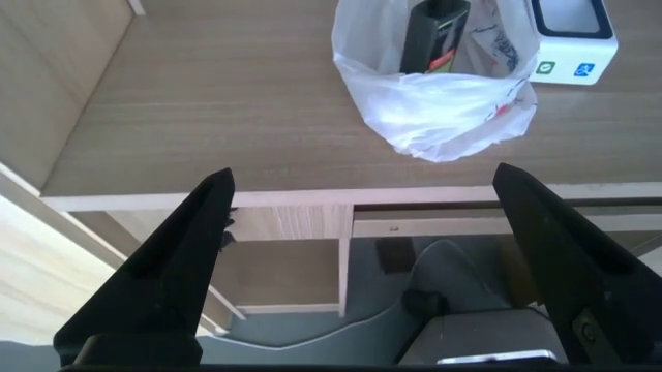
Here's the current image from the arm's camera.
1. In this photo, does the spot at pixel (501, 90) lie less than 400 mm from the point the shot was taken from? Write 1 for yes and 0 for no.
1
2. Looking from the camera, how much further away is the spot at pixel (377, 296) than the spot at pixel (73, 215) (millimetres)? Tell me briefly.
It's 544 mm farther away.
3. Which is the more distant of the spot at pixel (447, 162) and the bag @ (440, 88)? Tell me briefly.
The more distant is the spot at pixel (447, 162).
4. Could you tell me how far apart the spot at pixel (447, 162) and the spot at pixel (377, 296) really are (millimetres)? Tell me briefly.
Best guess: 644 mm.
